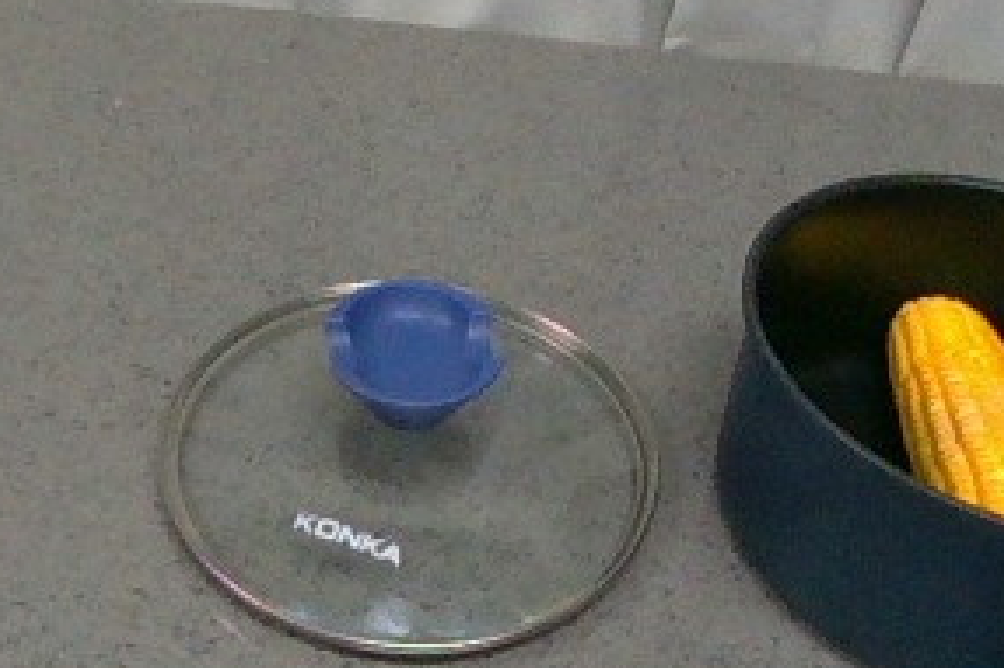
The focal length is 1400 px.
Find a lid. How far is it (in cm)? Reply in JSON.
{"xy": [404, 466], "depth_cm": 47.8}
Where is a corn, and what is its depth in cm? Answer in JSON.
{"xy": [988, 442], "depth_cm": 41.8}
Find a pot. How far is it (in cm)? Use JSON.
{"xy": [974, 606], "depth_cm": 38.1}
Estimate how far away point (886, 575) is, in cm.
39.3
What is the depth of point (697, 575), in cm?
44.7
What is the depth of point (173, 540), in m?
0.447
